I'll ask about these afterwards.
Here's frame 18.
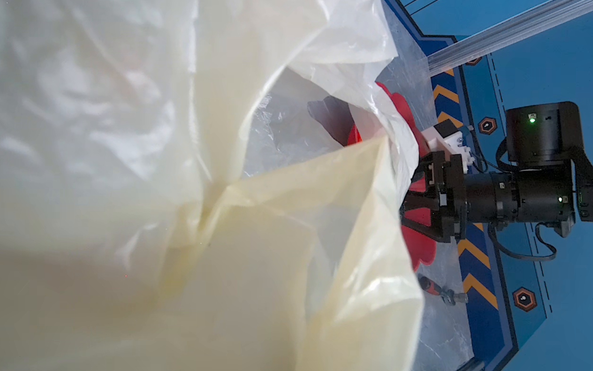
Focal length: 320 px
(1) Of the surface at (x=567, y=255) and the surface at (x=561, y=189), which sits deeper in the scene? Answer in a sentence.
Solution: The surface at (x=567, y=255) is deeper.
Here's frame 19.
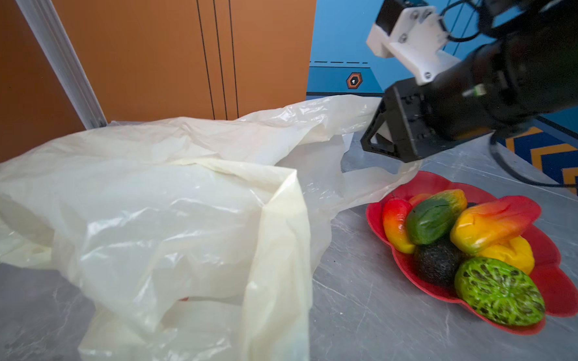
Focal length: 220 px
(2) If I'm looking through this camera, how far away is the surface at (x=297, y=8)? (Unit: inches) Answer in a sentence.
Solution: It's 20.6 in away.
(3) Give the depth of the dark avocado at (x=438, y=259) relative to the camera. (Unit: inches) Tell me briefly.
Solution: Depth: 11.7 in.
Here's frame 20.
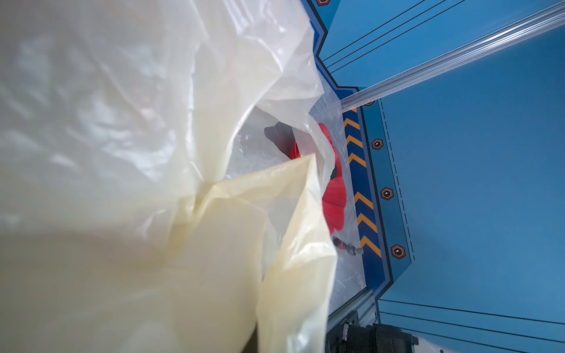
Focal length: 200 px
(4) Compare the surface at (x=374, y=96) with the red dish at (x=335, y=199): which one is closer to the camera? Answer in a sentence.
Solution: The red dish at (x=335, y=199) is nearer the lens.
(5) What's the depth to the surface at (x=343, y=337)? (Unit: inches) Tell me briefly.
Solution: 17.9 in from the camera.
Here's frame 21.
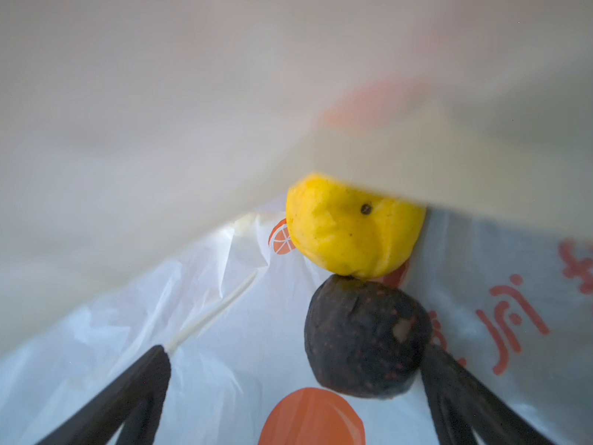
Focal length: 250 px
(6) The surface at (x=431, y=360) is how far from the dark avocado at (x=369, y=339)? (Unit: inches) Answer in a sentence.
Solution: I'd say 0.9 in.
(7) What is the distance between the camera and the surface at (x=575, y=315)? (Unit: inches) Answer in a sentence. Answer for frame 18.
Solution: It's 24.3 in away.
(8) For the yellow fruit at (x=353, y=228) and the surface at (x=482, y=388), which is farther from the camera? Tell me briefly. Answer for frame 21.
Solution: The yellow fruit at (x=353, y=228).
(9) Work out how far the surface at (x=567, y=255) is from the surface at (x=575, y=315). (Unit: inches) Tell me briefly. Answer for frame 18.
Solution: About 4.3 in, straight-line.
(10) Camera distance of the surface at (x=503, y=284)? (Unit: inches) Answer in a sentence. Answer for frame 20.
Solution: That's 21.5 in.
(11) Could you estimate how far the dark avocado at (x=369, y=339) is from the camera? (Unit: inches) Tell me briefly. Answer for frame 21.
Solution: Roughly 3.7 in from the viewpoint.
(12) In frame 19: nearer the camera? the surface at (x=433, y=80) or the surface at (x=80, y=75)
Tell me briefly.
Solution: Looks like the surface at (x=433, y=80).
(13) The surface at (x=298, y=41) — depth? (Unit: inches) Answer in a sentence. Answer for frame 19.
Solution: Its depth is about 22.3 in.
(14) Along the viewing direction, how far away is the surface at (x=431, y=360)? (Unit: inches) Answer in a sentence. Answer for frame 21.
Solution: The surface at (x=431, y=360) sits about 3.5 in away.
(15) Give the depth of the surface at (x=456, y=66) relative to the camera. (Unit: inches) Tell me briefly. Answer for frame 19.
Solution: 7.2 in, roughly.
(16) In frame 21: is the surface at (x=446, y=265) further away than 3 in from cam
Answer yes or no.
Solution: Yes
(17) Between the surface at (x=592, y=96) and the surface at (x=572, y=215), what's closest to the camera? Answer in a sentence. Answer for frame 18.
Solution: The surface at (x=572, y=215) sits closer.
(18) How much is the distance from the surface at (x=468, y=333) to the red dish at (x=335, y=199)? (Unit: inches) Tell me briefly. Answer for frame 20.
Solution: Estimated: 21.2 in.
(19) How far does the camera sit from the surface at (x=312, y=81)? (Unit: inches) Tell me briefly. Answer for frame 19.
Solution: Depth: 24.7 in.
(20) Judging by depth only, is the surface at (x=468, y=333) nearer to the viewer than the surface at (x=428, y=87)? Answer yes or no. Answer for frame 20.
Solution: Yes
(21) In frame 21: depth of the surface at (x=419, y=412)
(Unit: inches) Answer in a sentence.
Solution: That's 5.1 in.
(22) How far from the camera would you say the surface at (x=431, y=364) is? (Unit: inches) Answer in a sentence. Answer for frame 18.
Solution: The surface at (x=431, y=364) sits about 20.4 in away.
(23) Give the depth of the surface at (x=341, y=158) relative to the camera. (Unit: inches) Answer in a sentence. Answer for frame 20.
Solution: It's roughly 29.6 in from the lens.
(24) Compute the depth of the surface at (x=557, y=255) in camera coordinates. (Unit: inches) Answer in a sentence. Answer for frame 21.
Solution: Its depth is about 3.7 in.
